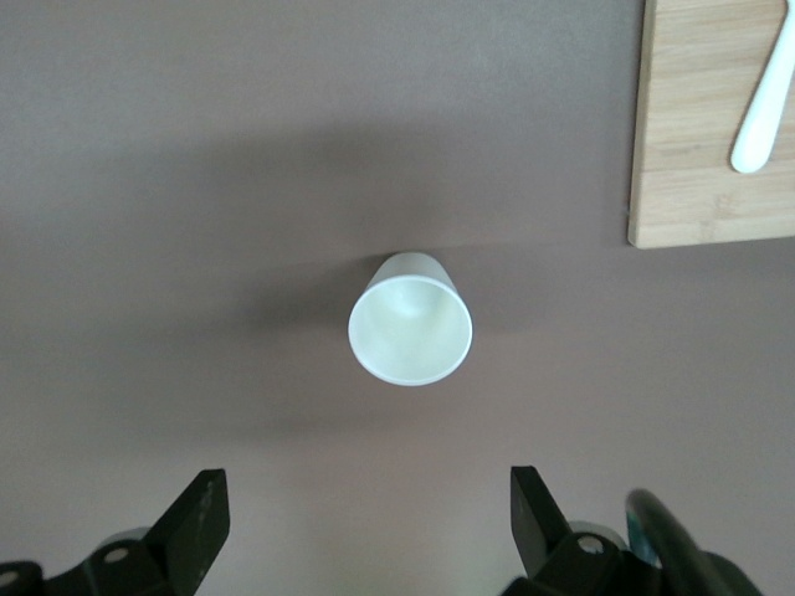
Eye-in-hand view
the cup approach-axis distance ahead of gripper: 20.6 cm
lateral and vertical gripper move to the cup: right by 2.1 cm; up by 1.6 cm
